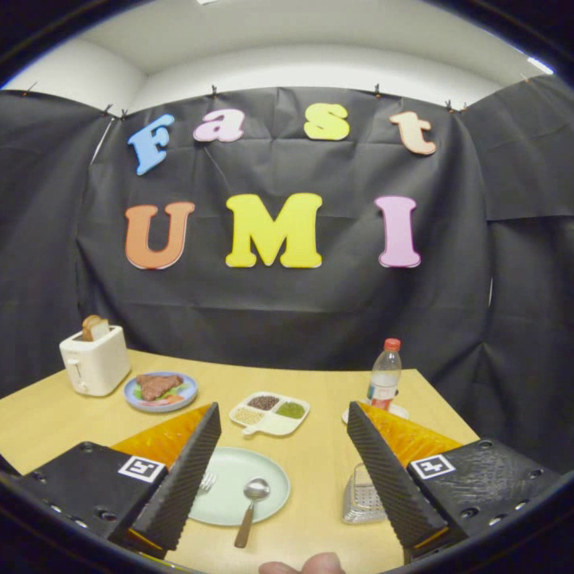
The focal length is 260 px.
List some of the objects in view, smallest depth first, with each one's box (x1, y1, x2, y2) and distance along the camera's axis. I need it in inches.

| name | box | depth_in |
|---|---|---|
| white toaster | [59, 325, 131, 396] | 18.2 |
| plastic bottle | [368, 338, 402, 411] | 18.5 |
| white plate | [229, 391, 310, 437] | 18.9 |
| bread slice | [82, 314, 109, 342] | 20.1 |
| steak | [136, 375, 183, 401] | 21.2 |
| blue plate | [124, 372, 198, 413] | 22.3 |
| colorful letter | [128, 114, 175, 175] | 33.8 |
| colorful letter | [193, 108, 245, 142] | 33.9 |
| colorful letter | [389, 111, 437, 155] | 33.9 |
| colorful letter | [304, 103, 350, 140] | 34.3 |
| colorful letter | [125, 202, 195, 269] | 35.7 |
| colorful letter | [375, 196, 421, 267] | 36.1 |
| colorful letter | [226, 193, 322, 268] | 36.2 |

